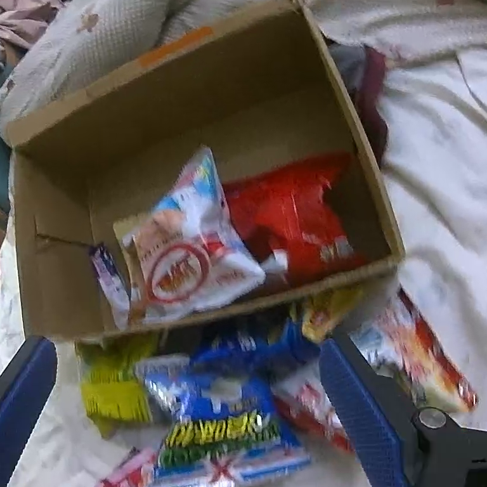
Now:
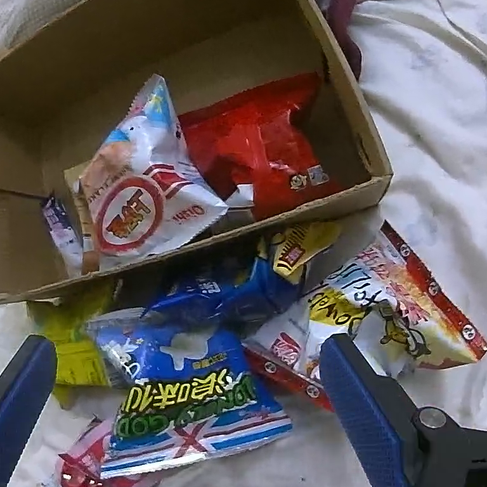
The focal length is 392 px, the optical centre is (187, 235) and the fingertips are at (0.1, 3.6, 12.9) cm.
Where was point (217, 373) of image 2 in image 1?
[249, 414]
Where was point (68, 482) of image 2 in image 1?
out of view
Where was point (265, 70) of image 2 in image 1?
[301, 143]
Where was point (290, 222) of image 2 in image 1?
[317, 290]
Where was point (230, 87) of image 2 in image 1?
[269, 159]
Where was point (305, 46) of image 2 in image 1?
[337, 124]
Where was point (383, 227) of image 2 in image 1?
[398, 292]
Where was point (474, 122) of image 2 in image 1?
[485, 195]
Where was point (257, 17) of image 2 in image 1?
[295, 90]
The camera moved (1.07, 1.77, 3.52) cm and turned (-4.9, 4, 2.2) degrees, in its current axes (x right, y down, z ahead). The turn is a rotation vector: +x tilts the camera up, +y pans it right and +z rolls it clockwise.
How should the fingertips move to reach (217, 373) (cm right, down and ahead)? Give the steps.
In image 1: (249, 414)
Lens distortion: too large to triangulate
Estimated depth ≈ 20.0 cm
Right of the camera ≈ 1.6 cm
Down from the camera ≈ 7.4 cm
Offset = (right, down, depth) − fingertips = (1.6, 7.4, 20.0) − (0.1, 3.6, 12.9) = (1.5, 3.8, 7.1) cm
Between the fingers? no
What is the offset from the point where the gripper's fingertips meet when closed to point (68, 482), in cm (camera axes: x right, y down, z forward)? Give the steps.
In image 1: out of view, so can't triangulate
Estimated depth ≈ 22.4 cm
Right of the camera ≈ -8.3 cm
Down from the camera ≈ 17.3 cm
Offset = (right, down, depth) − fingertips = (-8.3, 17.3, 22.4) − (0.1, 3.6, 12.9) = (-8.4, 13.7, 9.5) cm
Between the fingers? no
